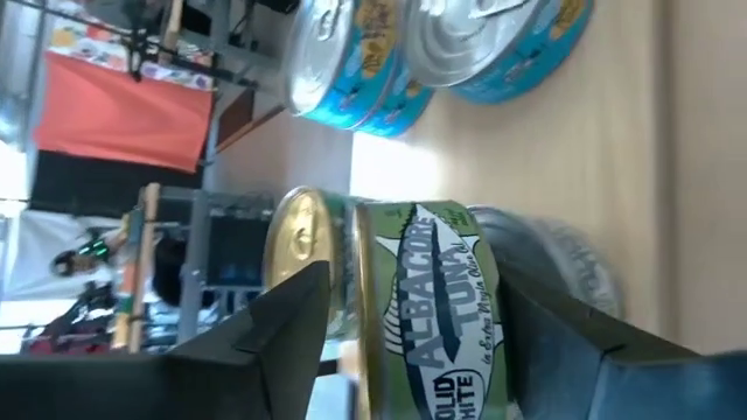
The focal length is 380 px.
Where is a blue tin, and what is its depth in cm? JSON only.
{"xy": [530, 30], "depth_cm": 14.3}
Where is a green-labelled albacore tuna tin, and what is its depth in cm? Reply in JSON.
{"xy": [432, 375], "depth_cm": 7.9}
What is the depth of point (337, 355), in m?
0.274
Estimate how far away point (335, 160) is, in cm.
212.8
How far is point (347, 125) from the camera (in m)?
0.229
